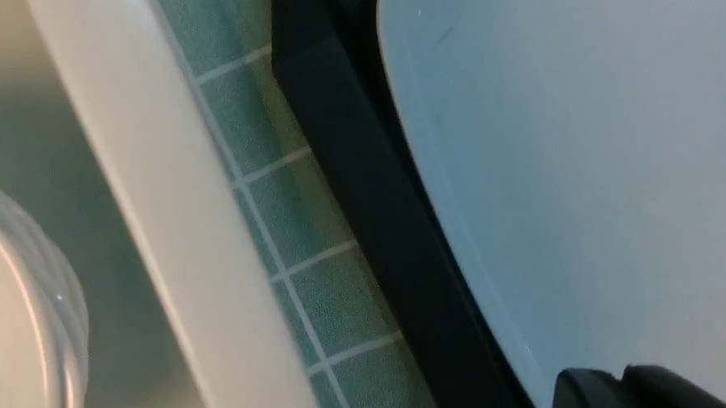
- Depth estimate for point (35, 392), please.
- 19.4 cm
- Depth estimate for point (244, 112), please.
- 26.7 cm
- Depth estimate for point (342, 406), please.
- 28.3 cm
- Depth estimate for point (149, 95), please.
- 11.9 cm
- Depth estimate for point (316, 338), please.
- 27.9 cm
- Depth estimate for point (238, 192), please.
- 26.9 cm
